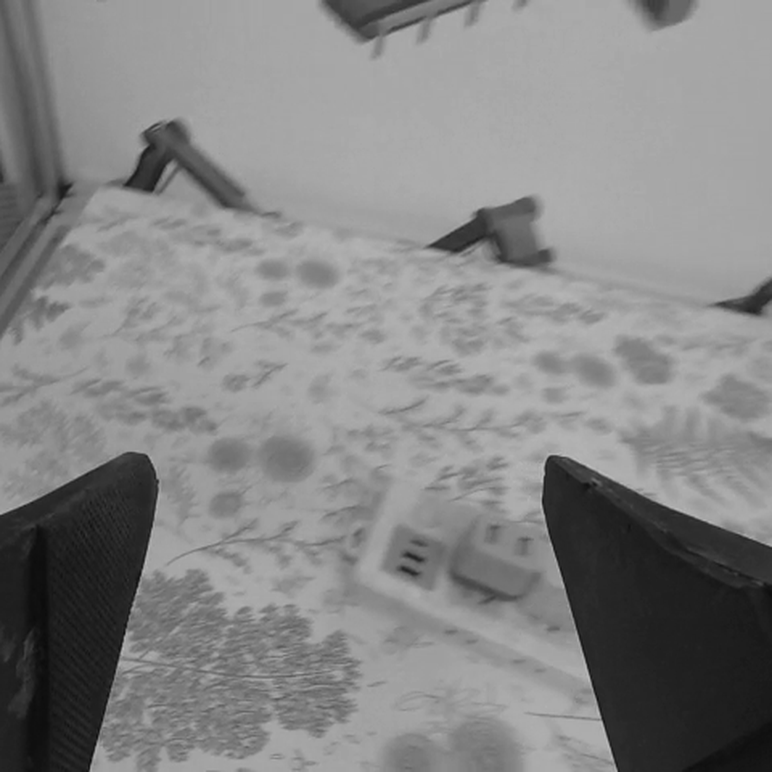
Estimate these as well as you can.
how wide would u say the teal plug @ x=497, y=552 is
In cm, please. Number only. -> 4.4
